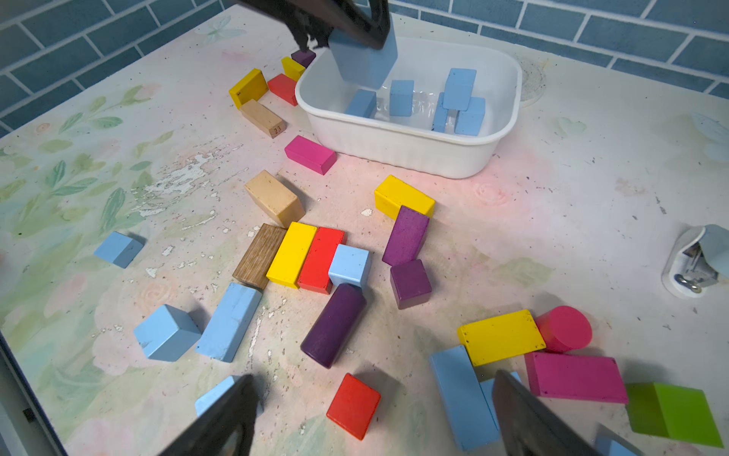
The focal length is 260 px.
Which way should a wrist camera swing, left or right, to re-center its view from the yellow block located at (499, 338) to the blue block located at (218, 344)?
left

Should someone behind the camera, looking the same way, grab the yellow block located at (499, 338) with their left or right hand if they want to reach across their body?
left

